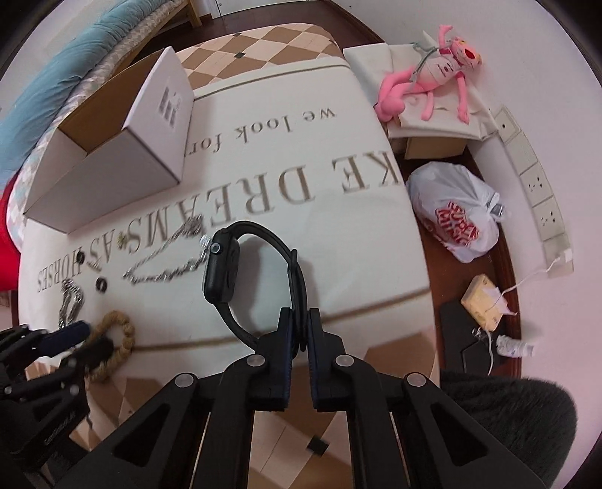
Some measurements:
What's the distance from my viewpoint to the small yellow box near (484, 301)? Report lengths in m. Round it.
The small yellow box near (484, 301) sits about 0.44 meters away.
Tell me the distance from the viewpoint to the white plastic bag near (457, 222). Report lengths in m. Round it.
Around 0.41 meters.
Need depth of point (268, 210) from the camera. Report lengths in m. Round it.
Depth: 0.15 meters.
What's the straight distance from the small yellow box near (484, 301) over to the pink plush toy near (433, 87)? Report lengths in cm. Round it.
Around 61 centimeters.
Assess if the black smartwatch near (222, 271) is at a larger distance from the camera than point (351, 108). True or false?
False.
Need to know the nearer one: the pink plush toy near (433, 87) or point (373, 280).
The closer one is point (373, 280).
